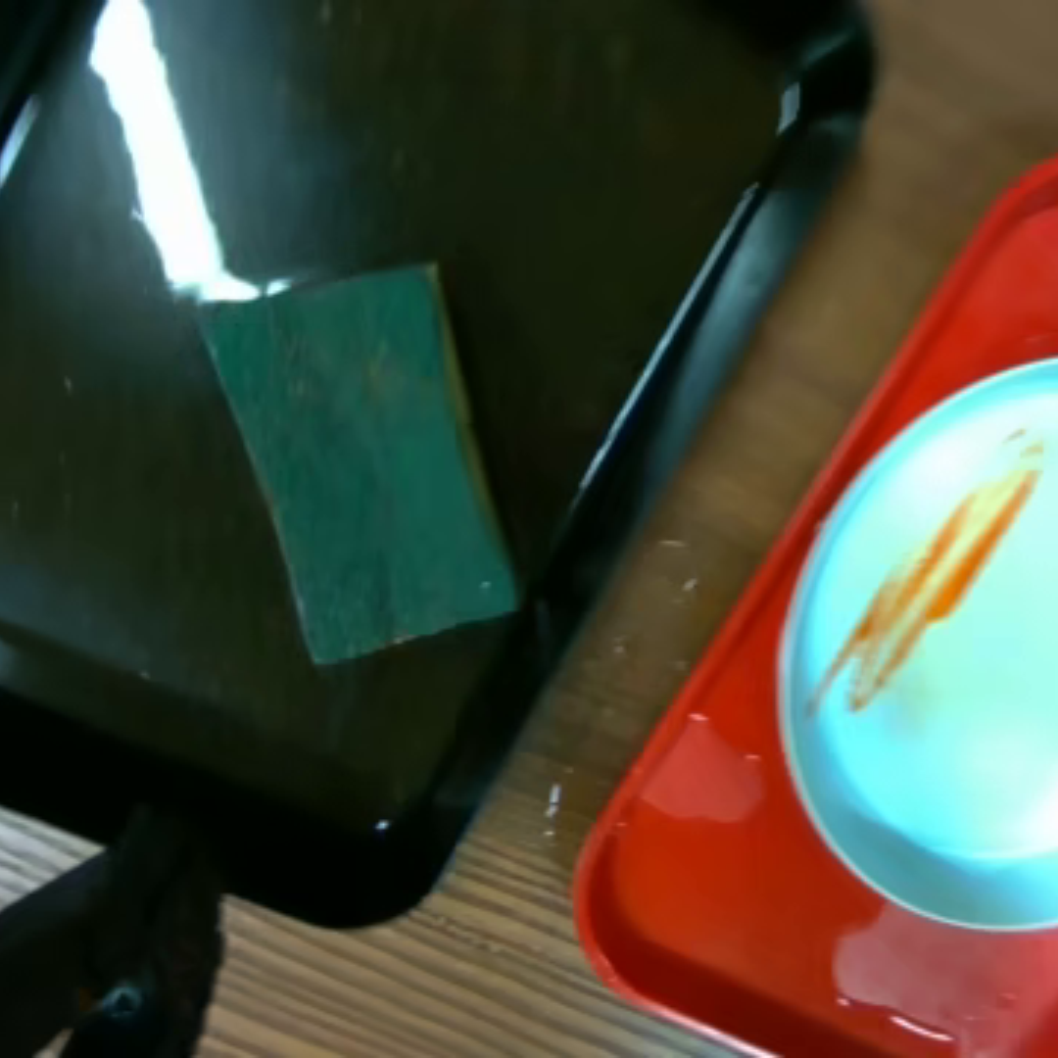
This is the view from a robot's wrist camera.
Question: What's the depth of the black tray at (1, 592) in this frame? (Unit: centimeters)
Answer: 25 cm

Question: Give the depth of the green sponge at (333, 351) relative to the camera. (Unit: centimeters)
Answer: 23 cm

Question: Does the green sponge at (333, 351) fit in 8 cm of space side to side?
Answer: yes

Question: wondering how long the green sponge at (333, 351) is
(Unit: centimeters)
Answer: 9 cm

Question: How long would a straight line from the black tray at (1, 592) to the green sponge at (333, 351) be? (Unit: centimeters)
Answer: 12 cm

